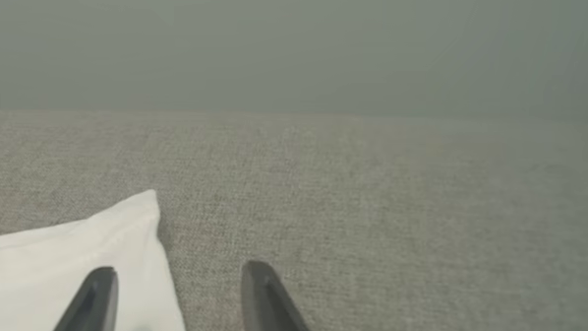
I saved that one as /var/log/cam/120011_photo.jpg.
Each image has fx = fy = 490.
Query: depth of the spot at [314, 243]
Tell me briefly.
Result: 0.123 m or so.
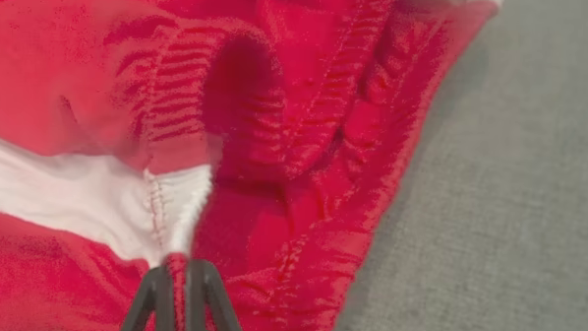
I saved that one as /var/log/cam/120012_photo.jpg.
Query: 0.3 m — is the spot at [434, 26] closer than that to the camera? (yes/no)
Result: Yes
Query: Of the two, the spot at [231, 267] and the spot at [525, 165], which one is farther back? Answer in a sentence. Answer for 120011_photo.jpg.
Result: It would be the spot at [525, 165].
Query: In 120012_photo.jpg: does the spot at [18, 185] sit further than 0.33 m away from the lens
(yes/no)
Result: No
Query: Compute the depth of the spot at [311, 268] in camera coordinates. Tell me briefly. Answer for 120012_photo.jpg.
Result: Roughly 0.130 m.
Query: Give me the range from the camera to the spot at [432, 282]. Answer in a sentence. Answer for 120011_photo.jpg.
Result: The camera is 0.114 m from the spot at [432, 282].
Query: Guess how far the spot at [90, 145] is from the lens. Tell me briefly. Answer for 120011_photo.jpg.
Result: Approximately 0.158 m.
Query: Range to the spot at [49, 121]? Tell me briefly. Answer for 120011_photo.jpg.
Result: Roughly 0.174 m from the viewpoint.
